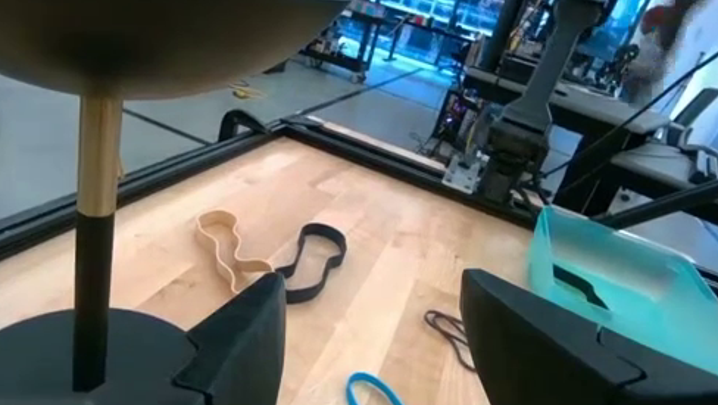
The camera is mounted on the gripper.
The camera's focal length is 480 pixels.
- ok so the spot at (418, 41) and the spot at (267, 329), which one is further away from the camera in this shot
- the spot at (418, 41)
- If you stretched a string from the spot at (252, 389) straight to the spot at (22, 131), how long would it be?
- 116.2 inches
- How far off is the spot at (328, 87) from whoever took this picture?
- 198.0 inches
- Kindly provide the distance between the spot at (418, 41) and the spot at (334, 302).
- 193.8 inches
